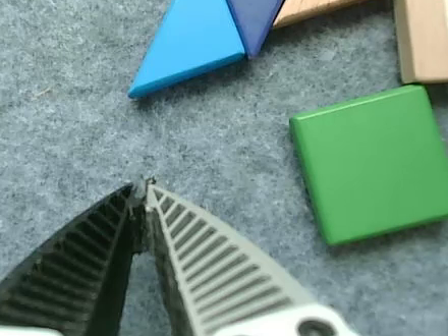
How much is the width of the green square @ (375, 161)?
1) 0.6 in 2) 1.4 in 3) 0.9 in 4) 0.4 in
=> 2)
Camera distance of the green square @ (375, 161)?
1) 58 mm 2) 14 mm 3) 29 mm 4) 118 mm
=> 4)
